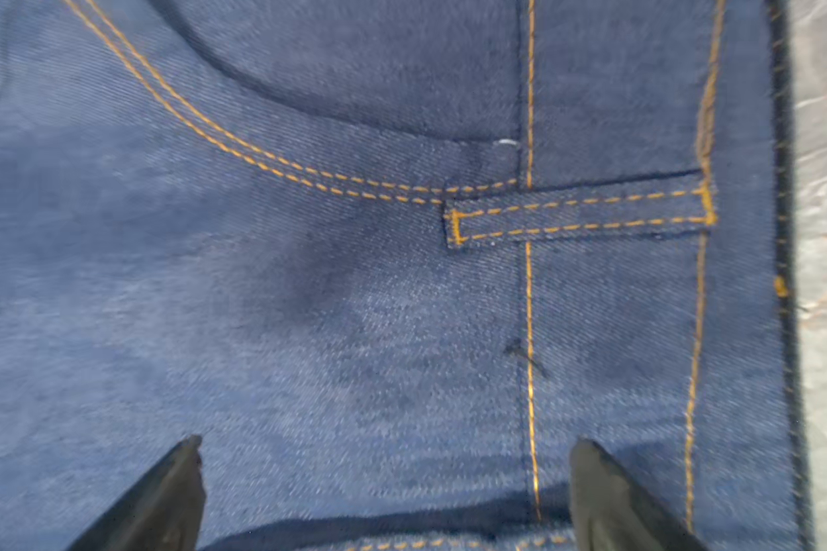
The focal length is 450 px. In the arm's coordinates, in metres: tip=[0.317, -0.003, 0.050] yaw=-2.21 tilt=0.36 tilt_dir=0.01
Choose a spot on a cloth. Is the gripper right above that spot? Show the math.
Cloth: at (278, 142)
Going straight down, the gripper lands at: (403, 378)
Offset right in the picture ≈ -0.035 m
Offset up in the picture ≈ 0.062 m
Picture right, in the arm's axes = (cos(yaw), sin(yaw)) = (cos(-2.21), sin(-2.21)) = (-0.597, -0.803)
Picture up, in the arm's axes = (-sin(yaw), cos(yaw)) = (0.803, -0.597)
Move = offset right * picture right + offset up * picture up = -0.035 * (-0.597, -0.803) + 0.062 * (0.803, -0.597) = (0.071, -0.009) m
Goal = tip + move = (0.317, -0.003) + (0.071, -0.009) = (0.388, -0.012) m
Distance to move = sqrt(0.071^2 + (-0.009)^2) = 0.072 m
Lined up (within 0.02 m)? 0.072 >= 0.02, so no
